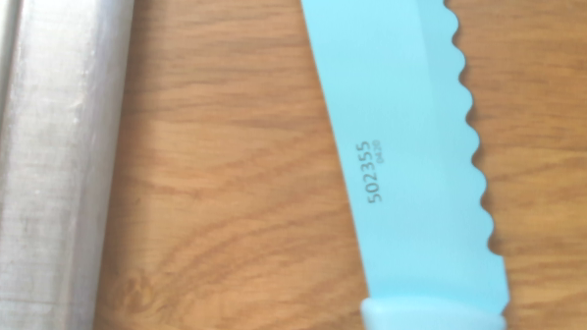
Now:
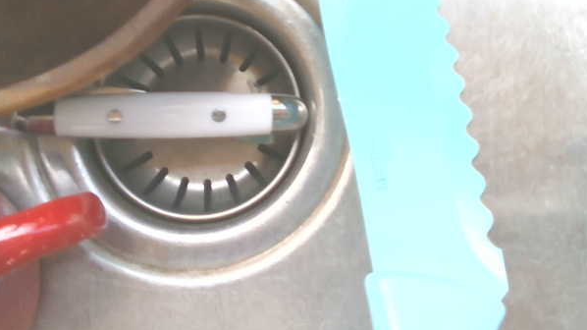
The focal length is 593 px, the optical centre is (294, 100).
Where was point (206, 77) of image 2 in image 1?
out of view
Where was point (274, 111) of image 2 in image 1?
out of view
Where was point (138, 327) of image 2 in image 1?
out of view
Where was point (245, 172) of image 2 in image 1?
out of view
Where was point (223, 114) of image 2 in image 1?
out of view
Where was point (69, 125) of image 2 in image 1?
out of view
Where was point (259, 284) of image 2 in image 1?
out of view
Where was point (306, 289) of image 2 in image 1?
out of view
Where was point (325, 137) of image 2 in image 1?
out of view
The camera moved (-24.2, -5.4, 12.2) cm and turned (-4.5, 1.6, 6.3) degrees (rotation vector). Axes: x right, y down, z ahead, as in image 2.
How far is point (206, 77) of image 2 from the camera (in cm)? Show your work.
In image 1: out of view, so can't triangulate
Depth by eye: about 22.9 cm
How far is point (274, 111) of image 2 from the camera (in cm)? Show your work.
In image 1: out of view, so can't triangulate
Depth by eye: about 21.2 cm
